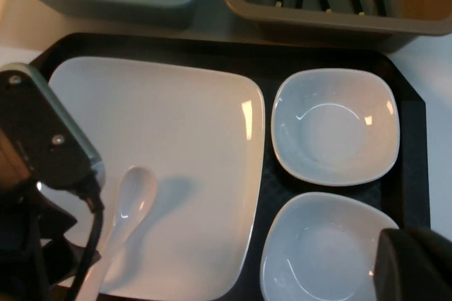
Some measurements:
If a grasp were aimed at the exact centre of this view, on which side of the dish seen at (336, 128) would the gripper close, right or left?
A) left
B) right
A) left
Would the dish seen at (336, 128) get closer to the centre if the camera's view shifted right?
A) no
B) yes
B) yes
